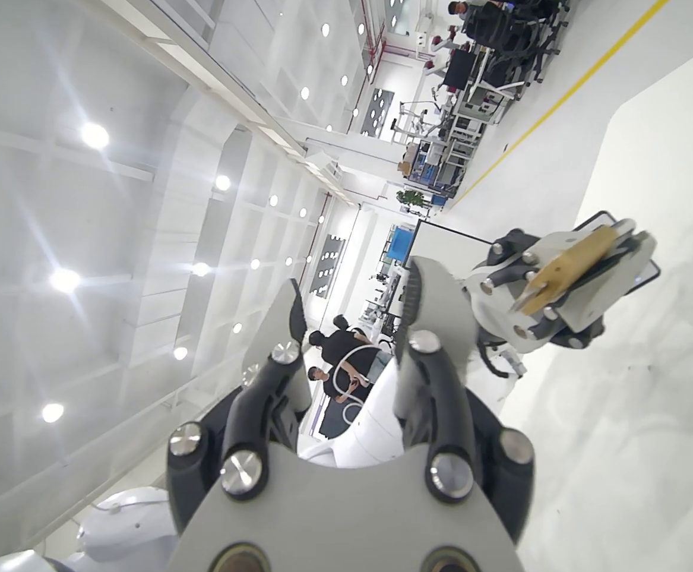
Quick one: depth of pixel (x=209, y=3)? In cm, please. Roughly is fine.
275 centimeters
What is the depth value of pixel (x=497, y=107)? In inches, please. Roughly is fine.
162 inches
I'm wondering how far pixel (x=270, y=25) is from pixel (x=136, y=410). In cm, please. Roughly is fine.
538 centimeters
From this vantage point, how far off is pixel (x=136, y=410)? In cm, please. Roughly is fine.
364 centimeters
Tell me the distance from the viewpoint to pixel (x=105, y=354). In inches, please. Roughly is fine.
121 inches
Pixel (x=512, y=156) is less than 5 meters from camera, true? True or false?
true
